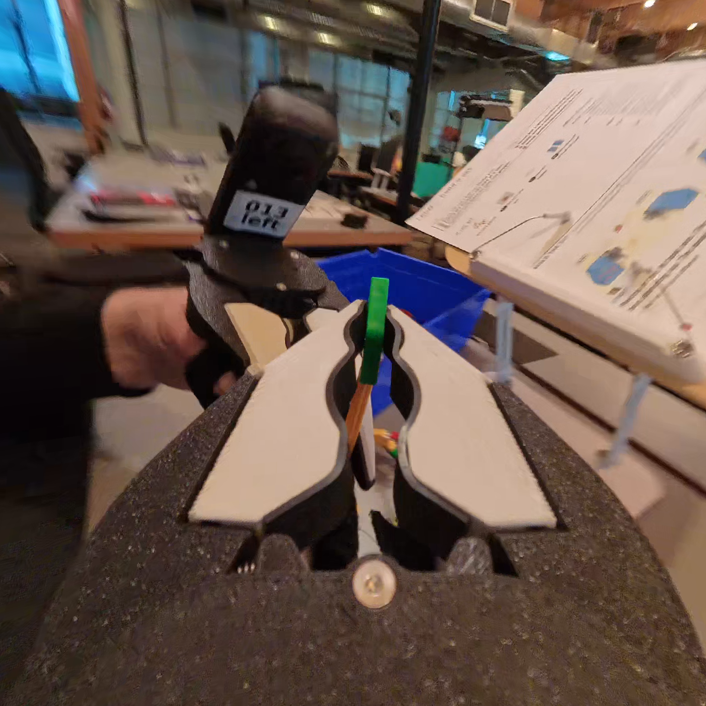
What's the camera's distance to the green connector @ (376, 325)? 124 millimeters.
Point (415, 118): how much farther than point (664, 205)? 789 millimeters.
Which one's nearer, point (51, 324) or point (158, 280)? Point (51, 324).
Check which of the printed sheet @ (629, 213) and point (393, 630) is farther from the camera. The printed sheet @ (629, 213).
